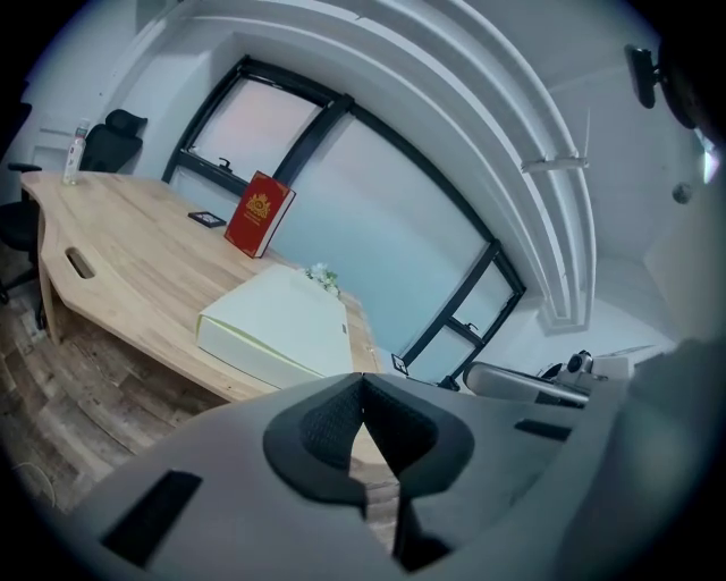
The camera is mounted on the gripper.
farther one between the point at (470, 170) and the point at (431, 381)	the point at (431, 381)
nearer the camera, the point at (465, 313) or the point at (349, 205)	the point at (349, 205)
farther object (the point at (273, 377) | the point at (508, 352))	the point at (508, 352)
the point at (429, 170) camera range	106.7 centimeters
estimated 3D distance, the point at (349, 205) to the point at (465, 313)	154.6 centimeters
